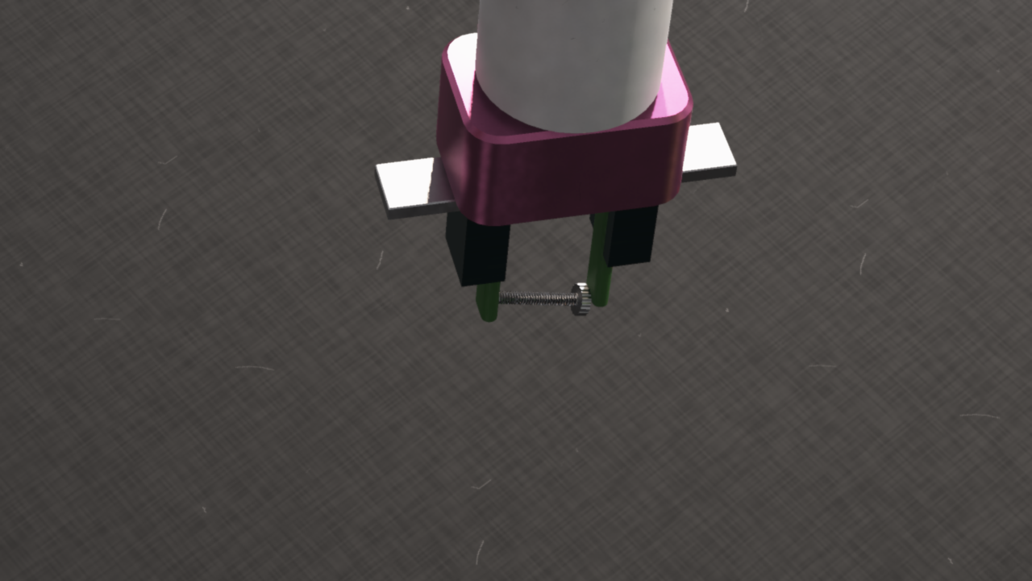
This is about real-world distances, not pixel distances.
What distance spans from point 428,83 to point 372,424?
21.1 centimetres

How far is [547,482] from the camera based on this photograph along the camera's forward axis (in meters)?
1.473

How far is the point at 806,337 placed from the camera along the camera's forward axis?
4.978ft

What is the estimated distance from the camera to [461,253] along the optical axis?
42.01 inches

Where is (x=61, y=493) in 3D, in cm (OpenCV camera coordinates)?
(-22.1, 9.9, 147.1)

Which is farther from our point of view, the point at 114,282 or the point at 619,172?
the point at 114,282

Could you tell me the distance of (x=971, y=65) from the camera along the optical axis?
1609 mm

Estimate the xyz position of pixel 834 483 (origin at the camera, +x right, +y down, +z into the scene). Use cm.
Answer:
(15.5, 9.4, 147.2)

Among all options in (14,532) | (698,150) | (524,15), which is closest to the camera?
(524,15)

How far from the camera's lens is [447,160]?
104.5 cm

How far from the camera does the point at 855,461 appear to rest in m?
1.478

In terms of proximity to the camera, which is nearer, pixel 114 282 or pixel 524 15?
pixel 524 15

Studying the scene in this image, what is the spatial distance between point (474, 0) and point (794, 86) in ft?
0.590

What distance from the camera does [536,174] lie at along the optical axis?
1.020 meters

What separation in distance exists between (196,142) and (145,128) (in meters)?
0.029

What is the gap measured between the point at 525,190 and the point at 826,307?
1.730 feet

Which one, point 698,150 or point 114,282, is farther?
point 114,282

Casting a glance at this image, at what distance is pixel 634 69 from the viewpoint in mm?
993

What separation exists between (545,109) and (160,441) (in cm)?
53.9

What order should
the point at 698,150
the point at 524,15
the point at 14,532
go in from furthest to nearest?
the point at 14,532 > the point at 698,150 > the point at 524,15

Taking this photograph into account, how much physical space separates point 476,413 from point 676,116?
495mm

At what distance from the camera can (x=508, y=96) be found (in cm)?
100.4

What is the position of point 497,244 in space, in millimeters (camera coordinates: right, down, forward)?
(-7, -16, 1063)
